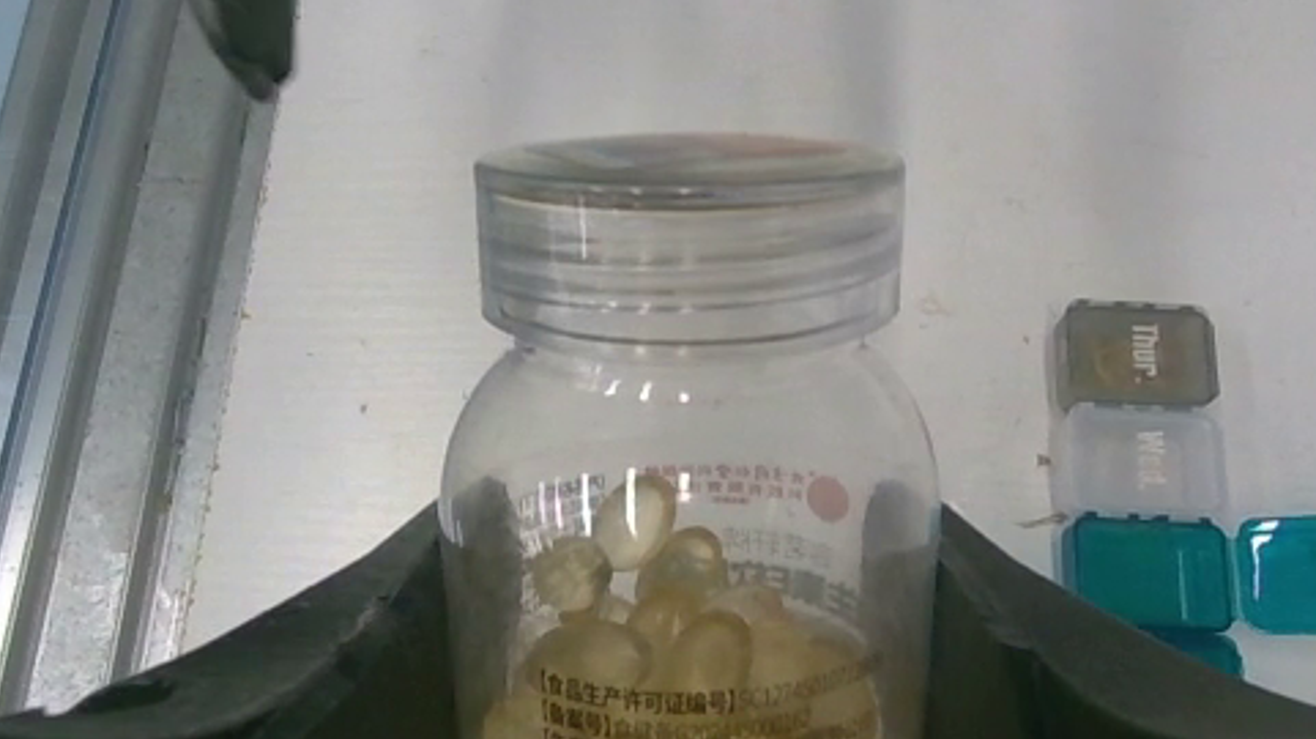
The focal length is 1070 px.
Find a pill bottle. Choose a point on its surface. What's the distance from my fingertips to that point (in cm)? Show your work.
Where the fingertips would meet: at (694, 500), depth ~ 14.9 cm
Pill bottle: at (690, 491), depth ~ 8.9 cm
Forward = object depth - fingertip depth = 8.9 - 14.9 = -6.0 cm
Right of the fingertips ~ 0.0 cm
Down from the fingertips ~ -0.8 cm
Distance = sqrt(forward**2 + right**2 + down**2) = sqrt((-6.0)**2 + 0.0**2 + (-0.8)**2) = 6.1 cm
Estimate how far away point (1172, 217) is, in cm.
31.5
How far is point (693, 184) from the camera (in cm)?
8.3
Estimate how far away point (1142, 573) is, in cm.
26.4
